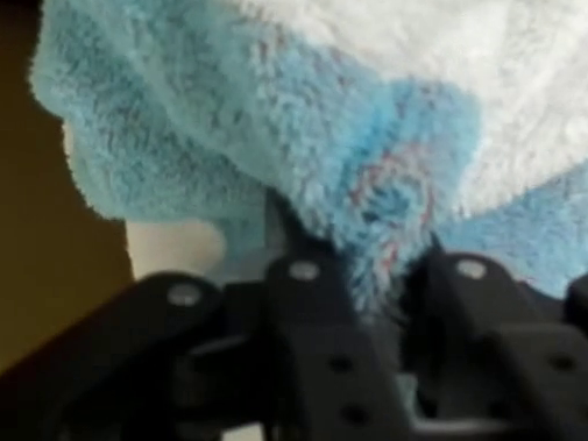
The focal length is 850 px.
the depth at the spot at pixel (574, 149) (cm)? about 14.6 cm
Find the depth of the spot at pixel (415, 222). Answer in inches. about 5.5 in
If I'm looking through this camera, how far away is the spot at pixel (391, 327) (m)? about 0.148 m
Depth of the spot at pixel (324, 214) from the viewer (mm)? about 137 mm
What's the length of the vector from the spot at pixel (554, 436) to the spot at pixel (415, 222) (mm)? about 52 mm
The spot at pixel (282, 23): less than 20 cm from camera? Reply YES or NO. YES
